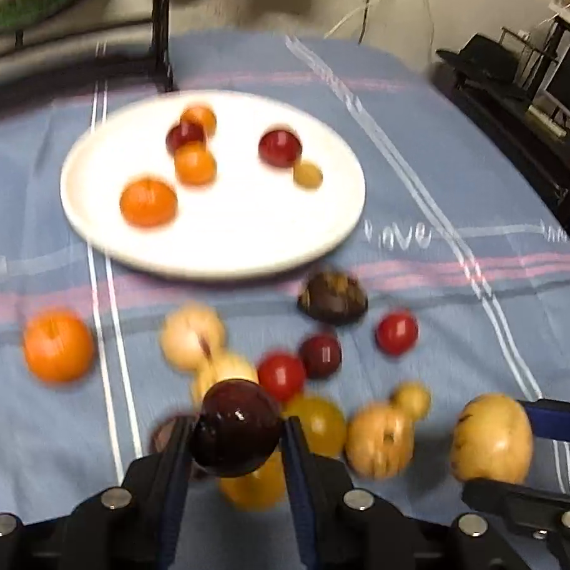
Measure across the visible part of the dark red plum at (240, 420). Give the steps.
Actual size ≈ 3.1 cm
Edge pixels: (223, 477), (253, 382)
Size in pixels = sqrt((253 - 223)^2 + (477 - 382)^2) = 100 px
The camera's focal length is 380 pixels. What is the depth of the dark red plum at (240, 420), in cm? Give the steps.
Depth = focal length * actual size / size in pixels = 380 * 3.1 / 100 = 11.8 cm
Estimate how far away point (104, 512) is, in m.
0.072
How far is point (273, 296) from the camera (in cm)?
27.0
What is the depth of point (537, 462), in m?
0.211
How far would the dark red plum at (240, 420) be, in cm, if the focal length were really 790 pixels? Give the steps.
Depth = focal length * actual size / size in pixels = 790 * 3.1 / 100 = 24.5 cm
